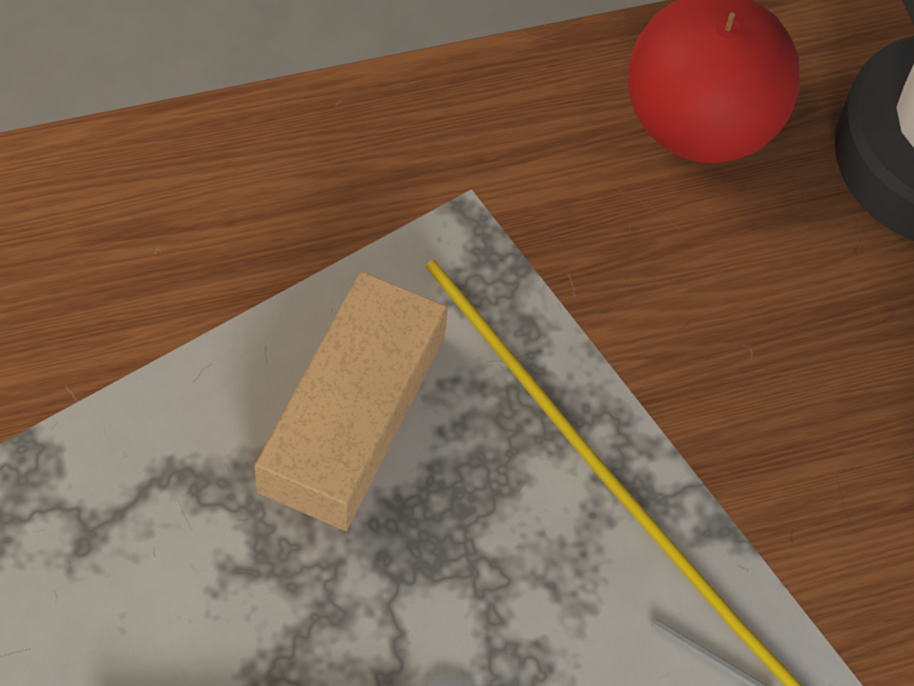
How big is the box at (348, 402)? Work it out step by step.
Physical span ≈ 10.9 cm
Endpoints: (295, 509), (406, 289)
Span in the image = √((406 - 295)² + (509 - 289)²) = 246 px
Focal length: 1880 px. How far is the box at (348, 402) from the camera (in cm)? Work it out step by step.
Depth = focal length · physical span / span in the image = 1880 · 10.9 / 246 = 83.3 cm
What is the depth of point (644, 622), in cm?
80.2
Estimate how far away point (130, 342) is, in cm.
85.2
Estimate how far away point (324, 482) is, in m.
0.792
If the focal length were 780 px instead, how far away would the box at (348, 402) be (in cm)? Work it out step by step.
Depth = focal length · physical span / span in the image = 780 · 10.9 / 246 = 34.6 cm
